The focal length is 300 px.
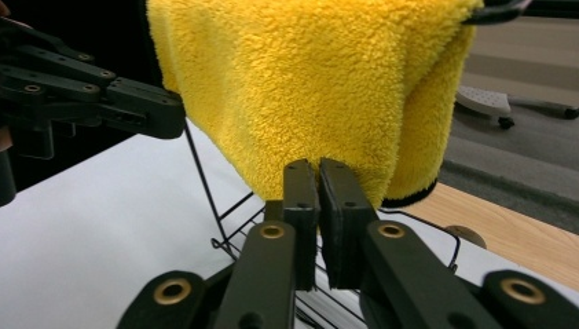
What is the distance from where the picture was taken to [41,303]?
1.043ft

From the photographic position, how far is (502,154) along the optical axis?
4.464 ft

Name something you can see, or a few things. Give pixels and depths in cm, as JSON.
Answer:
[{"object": "yellow towel", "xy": [307, 87], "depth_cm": 12.1}]

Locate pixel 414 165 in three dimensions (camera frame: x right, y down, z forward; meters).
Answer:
(0.057, 0.001, 0.136)

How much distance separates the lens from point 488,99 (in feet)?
5.04

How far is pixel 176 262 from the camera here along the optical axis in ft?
1.13

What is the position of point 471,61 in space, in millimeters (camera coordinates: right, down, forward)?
(718, -408, 1175)

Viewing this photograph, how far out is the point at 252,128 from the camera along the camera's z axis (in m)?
0.14

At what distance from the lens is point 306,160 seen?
4.78 inches

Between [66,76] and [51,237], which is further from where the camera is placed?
[51,237]

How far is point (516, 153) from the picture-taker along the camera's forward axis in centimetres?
135.6

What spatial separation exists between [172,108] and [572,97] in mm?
1370

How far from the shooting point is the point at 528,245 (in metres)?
0.34

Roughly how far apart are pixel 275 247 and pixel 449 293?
0.03 metres

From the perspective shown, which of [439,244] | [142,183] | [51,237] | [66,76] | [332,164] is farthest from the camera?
[142,183]

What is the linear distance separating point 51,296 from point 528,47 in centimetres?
141.6

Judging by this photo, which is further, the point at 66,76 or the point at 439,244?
the point at 439,244

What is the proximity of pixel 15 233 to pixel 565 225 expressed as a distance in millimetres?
1495
